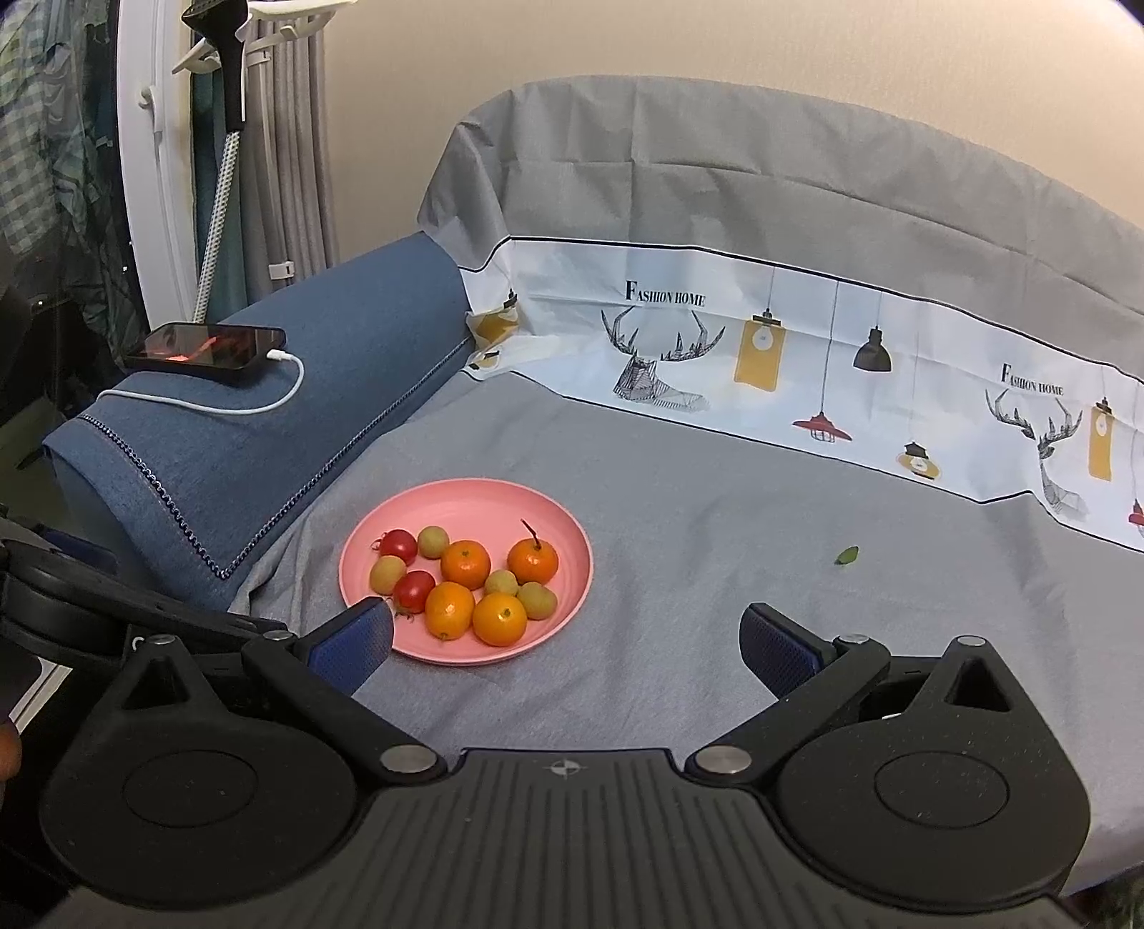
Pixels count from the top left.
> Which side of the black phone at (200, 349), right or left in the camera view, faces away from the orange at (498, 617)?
left
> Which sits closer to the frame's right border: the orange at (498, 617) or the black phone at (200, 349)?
the orange
